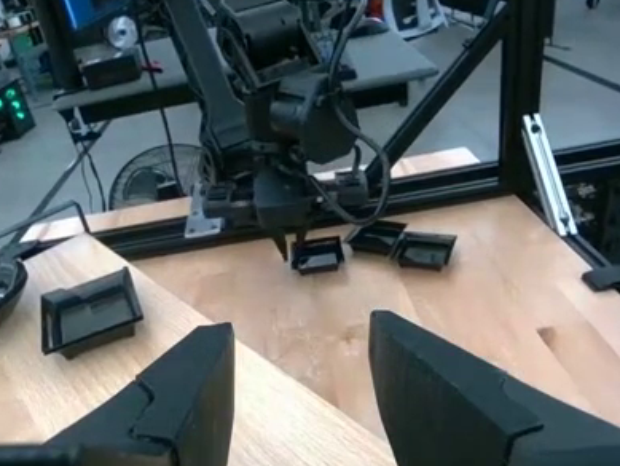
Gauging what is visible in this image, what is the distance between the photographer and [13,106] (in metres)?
4.027

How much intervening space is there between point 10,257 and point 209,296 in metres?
0.260

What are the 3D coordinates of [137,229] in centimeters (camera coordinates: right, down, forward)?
(-25.8, -0.6, 74.7)

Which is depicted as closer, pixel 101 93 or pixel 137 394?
pixel 137 394

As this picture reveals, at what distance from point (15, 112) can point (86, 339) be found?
14.836 feet

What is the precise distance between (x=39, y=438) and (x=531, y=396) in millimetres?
264

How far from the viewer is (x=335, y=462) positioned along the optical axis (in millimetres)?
225

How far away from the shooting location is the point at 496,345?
47.4 cm

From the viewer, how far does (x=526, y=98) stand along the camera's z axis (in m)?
0.635

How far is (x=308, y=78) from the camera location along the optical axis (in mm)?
463

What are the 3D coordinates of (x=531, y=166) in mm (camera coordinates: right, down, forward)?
(265, -80, 660)

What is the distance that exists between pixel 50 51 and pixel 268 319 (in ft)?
2.540

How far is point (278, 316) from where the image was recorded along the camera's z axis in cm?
54.8

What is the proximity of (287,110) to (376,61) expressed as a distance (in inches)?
27.73

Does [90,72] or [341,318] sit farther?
[90,72]

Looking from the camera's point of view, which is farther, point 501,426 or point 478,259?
point 478,259

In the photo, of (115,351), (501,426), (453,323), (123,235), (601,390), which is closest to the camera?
(501,426)

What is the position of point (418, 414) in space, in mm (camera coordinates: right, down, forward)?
(17, 28, 83)

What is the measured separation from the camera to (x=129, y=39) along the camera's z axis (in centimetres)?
105.8

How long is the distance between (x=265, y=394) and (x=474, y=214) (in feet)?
1.559

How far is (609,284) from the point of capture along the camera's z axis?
51.6cm

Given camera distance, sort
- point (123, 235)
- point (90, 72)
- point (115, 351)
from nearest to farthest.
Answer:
point (115, 351) → point (123, 235) → point (90, 72)

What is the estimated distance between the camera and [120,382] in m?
0.283
